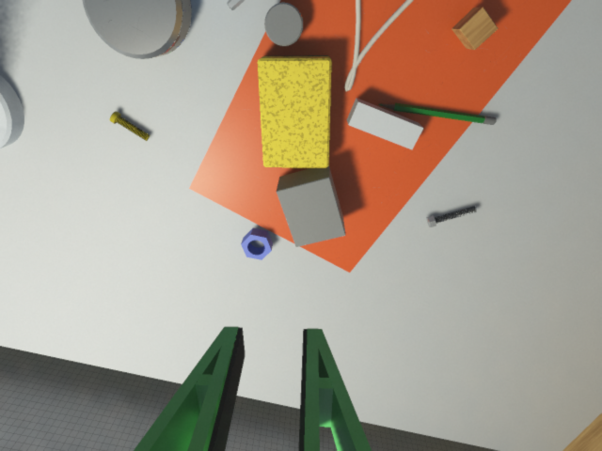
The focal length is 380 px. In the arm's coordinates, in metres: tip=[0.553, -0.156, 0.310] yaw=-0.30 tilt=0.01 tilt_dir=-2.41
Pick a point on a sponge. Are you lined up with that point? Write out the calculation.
Sponge: pixel (294, 110)
Spot straight below the gripper: (303, 114)
Gap right in the image: about -0.008 m
Gap up in the image: about 0.004 m
Image right, in the arm's axes = (cos(yaw), sin(yaw)) = (cos(-0.30), sin(-0.30)) = (0.955, -0.296)
Image up, in the arm's axes = (-sin(yaw), cos(yaw)) = (0.296, 0.955)
Move = gap right * image right + gap up * image up = -0.008 * (0.955, -0.296) + 0.004 * (0.296, 0.955) = (-0.006, 0.006) m
Goal = tip + move = (0.553, -0.156) + (-0.006, 0.006) = (0.547, -0.150) m
Length of the move = sqrt((-0.006)^2 + 0.006^2) = 0.008 m
Lined up (within 0.02 m)? 0.008 < 0.02, so yes
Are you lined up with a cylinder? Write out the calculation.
Cylinder: pixel (283, 23)
Spot straight below the gripper: (303, 114)
Gap right in the image: about -0.018 m
Gap up in the image: about 0.076 m
Image right, in the arm's axes = (cos(yaw), sin(yaw)) = (cos(-0.30), sin(-0.30)) = (0.955, -0.296)
Image up, in the arm's axes = (-sin(yaw), cos(yaw)) = (0.296, 0.955)
Move = gap right * image right + gap up * image up = -0.018 * (0.955, -0.296) + 0.076 * (0.296, 0.955) = (0.005, 0.078) m
Goal = tip + move = (0.553, -0.156) + (0.005, 0.078) = (0.558, -0.078) m
Length of the move = sqrt(0.005^2 + 0.078^2) = 0.078 m
Lined up (within 0.02 m)? 0.078 >= 0.02, so no
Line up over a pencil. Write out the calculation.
Pencil: pixel (440, 113)
Spot straight below the gripper: (303, 114)
Gap right in the image: about 0.135 m
Gap up in the image: about -0.002 m
Image right, in the arm's axes = (cos(yaw), sin(yaw)) = (cos(-0.30), sin(-0.30)) = (0.955, -0.296)
Image up, in the arm's axes = (-sin(yaw), cos(yaw)) = (0.296, 0.955)
Move = gap right * image right + gap up * image up = 0.135 * (0.955, -0.296) + (-0.002) * (0.296, 0.955) = (0.128, -0.042) m
Goal = tip + move = (0.553, -0.156) + (0.128, -0.042) = (0.681, -0.198) m
Length of the move = sqrt(0.128^2 + (-0.042)^2) = 0.135 m
Already lined up (within 0.02 m)? 0.135 >= 0.02, so no
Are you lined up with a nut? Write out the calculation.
Nut: pixel (254, 250)
Spot straight below the gripper: (303, 114)
Gap right in the image: about -0.060 m
Gap up in the image: about -0.168 m
Image right, in the arm's axes = (cos(yaw), sin(yaw)) = (cos(-0.30), sin(-0.30)) = (0.955, -0.296)
Image up, in the arm's axes = (-sin(yaw), cos(yaw)) = (0.296, 0.955)
Move = gap right * image right + gap up * image up = -0.060 * (0.955, -0.296) + (-0.168) * (0.296, 0.955) = (-0.107, -0.143) m
Goal = tip + move = (0.553, -0.156) + (-0.107, -0.143) = (0.446, -0.299) m
Length of the move = sqrt((-0.107)^2 + (-0.143)^2) = 0.179 m
Lined up (within 0.02 m)? 0.179 >= 0.02, so no
